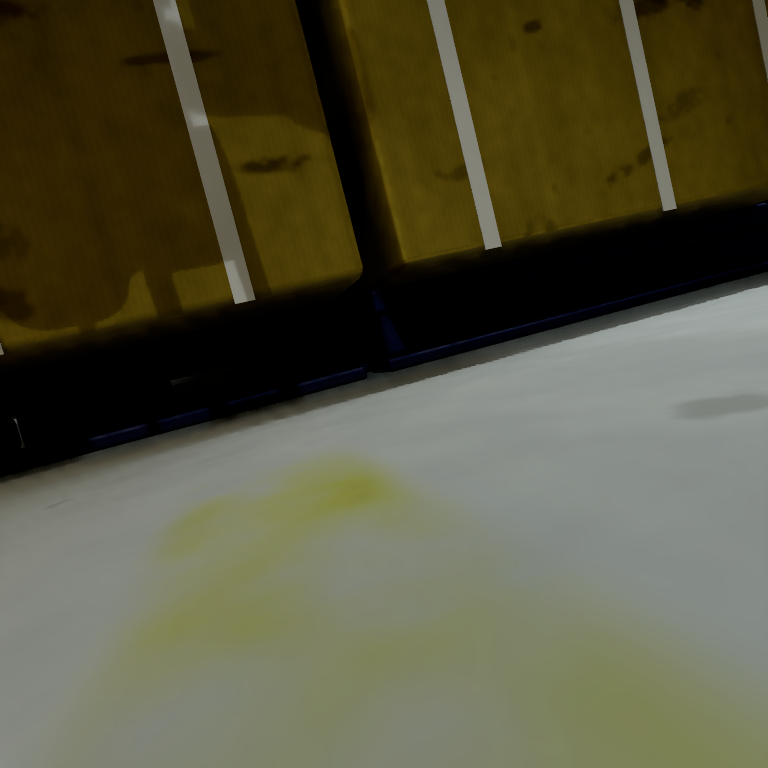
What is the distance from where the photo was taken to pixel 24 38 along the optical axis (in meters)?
0.598

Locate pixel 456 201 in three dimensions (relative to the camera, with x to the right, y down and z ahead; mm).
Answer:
(99, -250, 734)

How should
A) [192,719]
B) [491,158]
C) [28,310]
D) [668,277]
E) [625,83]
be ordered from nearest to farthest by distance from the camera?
[192,719]
[28,310]
[491,158]
[625,83]
[668,277]

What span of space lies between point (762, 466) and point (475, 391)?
25.5 cm

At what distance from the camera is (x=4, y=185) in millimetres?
593

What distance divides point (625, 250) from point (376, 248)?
0.514 meters

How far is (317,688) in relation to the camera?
0.258 ft

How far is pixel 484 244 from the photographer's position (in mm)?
744

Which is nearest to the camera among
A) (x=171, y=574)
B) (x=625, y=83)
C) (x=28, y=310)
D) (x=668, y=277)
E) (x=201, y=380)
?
(x=171, y=574)

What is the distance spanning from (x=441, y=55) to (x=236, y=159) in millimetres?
317

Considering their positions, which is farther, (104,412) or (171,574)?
(104,412)

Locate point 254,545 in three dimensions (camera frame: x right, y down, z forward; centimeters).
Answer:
(-3.7, 4.6, 15.4)

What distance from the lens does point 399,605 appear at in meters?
0.097

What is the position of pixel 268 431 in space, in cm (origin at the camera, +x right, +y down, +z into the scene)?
(-9.8, 4.0, 45.4)

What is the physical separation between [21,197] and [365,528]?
653mm

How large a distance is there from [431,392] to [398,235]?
0.351m

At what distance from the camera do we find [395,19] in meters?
0.710

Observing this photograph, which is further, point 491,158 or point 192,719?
point 491,158

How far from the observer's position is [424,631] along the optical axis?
8.7cm

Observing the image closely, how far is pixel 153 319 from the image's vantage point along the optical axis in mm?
638

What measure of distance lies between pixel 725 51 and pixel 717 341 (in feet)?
2.664

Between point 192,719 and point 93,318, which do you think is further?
point 93,318

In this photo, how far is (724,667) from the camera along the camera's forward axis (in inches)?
2.48
